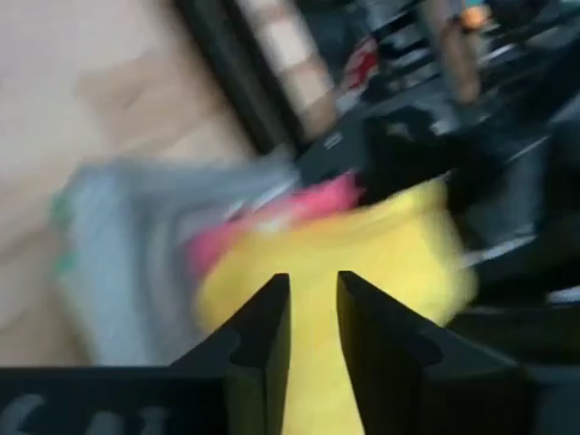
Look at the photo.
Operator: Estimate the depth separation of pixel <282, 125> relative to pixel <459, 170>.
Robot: Approximately 61 millimeters
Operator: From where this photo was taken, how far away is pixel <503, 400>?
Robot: Approximately 38 millimeters
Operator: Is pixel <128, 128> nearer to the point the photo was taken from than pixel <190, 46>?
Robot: Yes
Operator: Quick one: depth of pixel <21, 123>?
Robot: Approximately 174 millimeters
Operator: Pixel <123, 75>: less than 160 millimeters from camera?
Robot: No
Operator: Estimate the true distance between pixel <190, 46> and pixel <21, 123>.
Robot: Approximately 140 millimeters
